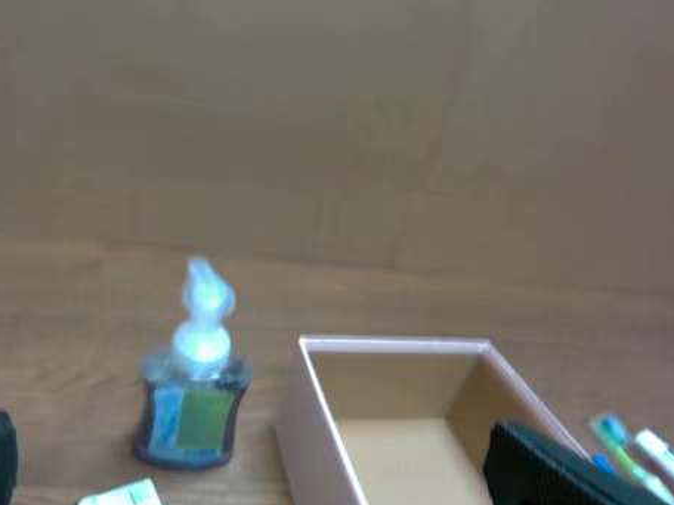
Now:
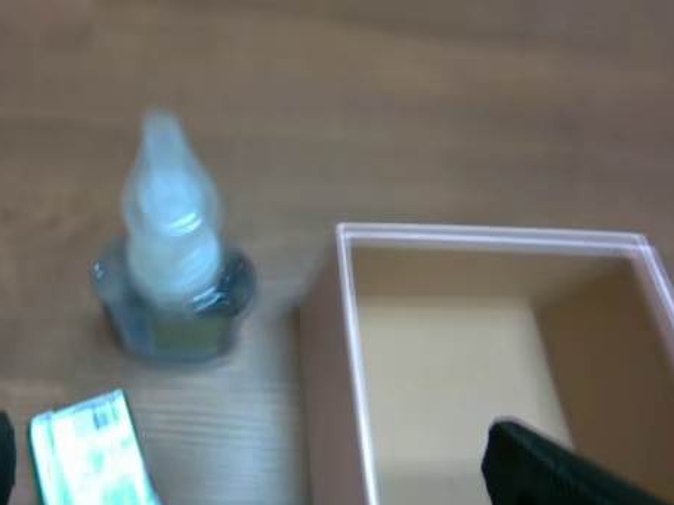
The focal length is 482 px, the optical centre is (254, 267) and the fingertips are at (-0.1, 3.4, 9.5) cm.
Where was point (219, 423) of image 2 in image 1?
out of view
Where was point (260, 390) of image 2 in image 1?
[253, 490]
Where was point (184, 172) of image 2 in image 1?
[216, 281]
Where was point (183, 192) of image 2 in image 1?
[216, 290]
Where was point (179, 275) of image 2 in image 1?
[208, 348]
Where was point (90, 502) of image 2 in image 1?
out of view
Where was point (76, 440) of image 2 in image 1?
out of view
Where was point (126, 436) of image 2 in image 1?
out of view
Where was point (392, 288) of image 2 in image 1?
[343, 400]
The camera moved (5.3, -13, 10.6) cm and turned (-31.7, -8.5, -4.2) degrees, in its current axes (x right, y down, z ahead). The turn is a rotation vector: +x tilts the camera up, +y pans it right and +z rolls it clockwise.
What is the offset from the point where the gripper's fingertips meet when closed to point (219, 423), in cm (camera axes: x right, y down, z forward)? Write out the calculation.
Match in image 1: out of view, so can't triangulate
Depth ~ 30.2 cm
Right of the camera = (x - centre x) * depth / focal length = (219 - 254) * 30.2 / 482 = -2.2 cm
Down from the camera = (y - centre y) * depth / focal length = (423 - 267) * 30.2 / 482 = 9.8 cm
From the fingertips = (right, down, depth) - fingertips = (-2.2, 9.8, 30.2) - (-0.1, 3.4, 9.5) = (-2.1, 6.4, 20.7) cm
Is that point where the fingertips would close? no
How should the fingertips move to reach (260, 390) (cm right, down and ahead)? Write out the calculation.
Match in image 1: (253, 490)
Lens distortion: small
With the camera's turn undone = (253, 490) rotated by (31.7, 8.5, 4.2) degrees = (318, 211)
Parallax in y = 211 - 390 = -179 px
Pixels from centre = 211 - 267 = -56 px
Depth = (focal length * move down - pixels from centre * move ahead) / parallax = (482 * (-13) - (-56) * 10.6) / (-179) = (-6266 - (-593.6)) / (-179) = -5672.4 / (-179) = 31.7 cm
Right of the camera = (x - centre x) * depth / focal length = (260 - 254) * 31.7 / 482 = 0.4 cm
Down from the camera = (y - centre y) * depth / focal length = (390 - 267) * 31.7 / 482 = 8.1 cm
From the fingertips = (right, down, depth) - fingertips = (0.4, 8.1, 31.7) - (-0.1, 3.4, 9.5) = (0.5, 4.7, 22.2) cm
Is that point where the fingertips would close? no
